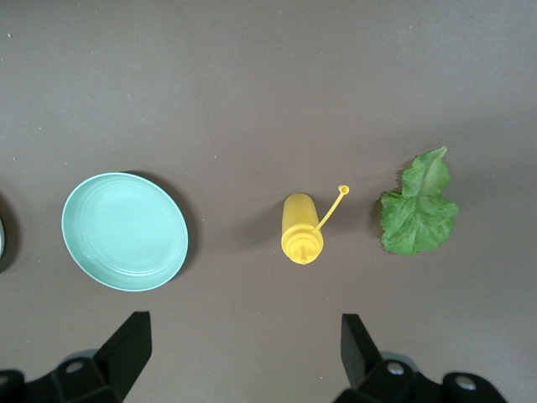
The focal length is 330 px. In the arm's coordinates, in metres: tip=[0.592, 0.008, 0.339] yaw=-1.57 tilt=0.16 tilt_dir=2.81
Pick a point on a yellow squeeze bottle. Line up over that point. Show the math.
Yellow squeeze bottle: pixel (303, 243)
Going straight down, the gripper lands at: (272, 183)
Error right in the image ~ 0.039 m
Error up in the image ~ -0.036 m
Image right, in the arm's axes = (cos(yaw), sin(yaw)) = (cos(-1.57), sin(-1.57)) = (0.001, -1.000)
Image up, in the arm's axes = (-sin(yaw), cos(yaw)) = (1.000, 0.001)
Move = error right * image right + error up * image up = 0.039 * (0.001, -1.000) + (-0.036) * (1.000, 0.001) = (-0.036, -0.039) m
New position = tip + move = (0.592, 0.008) + (-0.036, -0.039) = (0.556, -0.031) m
Distance to move = sqrt((-0.036)**2 + (-0.039)**2) = 0.053 m
Already lined up (within 0.02 m)? 0.053 >= 0.02, so no
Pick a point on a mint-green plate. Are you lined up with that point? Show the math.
Mint-green plate: pixel (123, 228)
Going straight down, the gripper lands at: (272, 183)
Error right in the image ~ -0.239 m
Error up in the image ~ -0.074 m
Image right, in the arm's axes = (cos(yaw), sin(yaw)) = (cos(-1.57), sin(-1.57)) = (0.001, -1.000)
Image up, in the arm's axes = (-sin(yaw), cos(yaw)) = (1.000, 0.001)
Move = error right * image right + error up * image up = -0.239 * (0.001, -1.000) + (-0.074) * (1.000, 0.001) = (-0.074, 0.239) m
New position = tip + move = (0.592, 0.008) + (-0.074, 0.239) = (0.518, 0.247) m
Distance to move = sqrt((-0.074)**2 + 0.239**2) = 0.250 m
Lined up (within 0.02 m)? 0.250 >= 0.02, so no
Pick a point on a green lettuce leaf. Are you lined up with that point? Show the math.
Green lettuce leaf: pixel (416, 222)
Going straight down, the gripper lands at: (272, 183)
Error right in the image ~ 0.218 m
Error up in the image ~ -0.059 m
Image right, in the arm's axes = (cos(yaw), sin(yaw)) = (cos(-1.57), sin(-1.57)) = (0.001, -1.000)
Image up, in the arm's axes = (-sin(yaw), cos(yaw)) = (1.000, 0.001)
Move = error right * image right + error up * image up = 0.218 * (0.001, -1.000) + (-0.059) * (1.000, 0.001) = (-0.059, -0.218) m
New position = tip + move = (0.592, 0.008) + (-0.059, -0.218) = (0.533, -0.210) m
Distance to move = sqrt((-0.059)**2 + (-0.218)**2) = 0.226 m
Lined up (within 0.02 m)? 0.226 >= 0.02, so no
